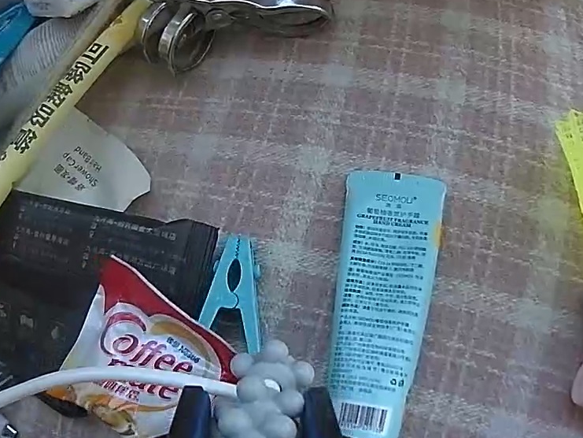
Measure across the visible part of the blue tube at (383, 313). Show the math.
Actual size ≈ 3.1 cm
Edges: (333, 308), (426, 319)
Apparent size = √((426 − 333)² + (319 − 308)²) = 94 px
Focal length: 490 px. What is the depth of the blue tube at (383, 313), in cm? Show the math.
Distance = focal length × actual size / apparent size = 490 × 3.1 / 94 = 16.2 cm
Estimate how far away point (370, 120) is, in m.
0.18
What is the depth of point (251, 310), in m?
0.17
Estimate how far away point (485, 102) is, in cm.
17.0
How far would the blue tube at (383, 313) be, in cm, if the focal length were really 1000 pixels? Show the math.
Distance = focal length × actual size / apparent size = 1000 × 3.1 / 94 = 33.0 cm
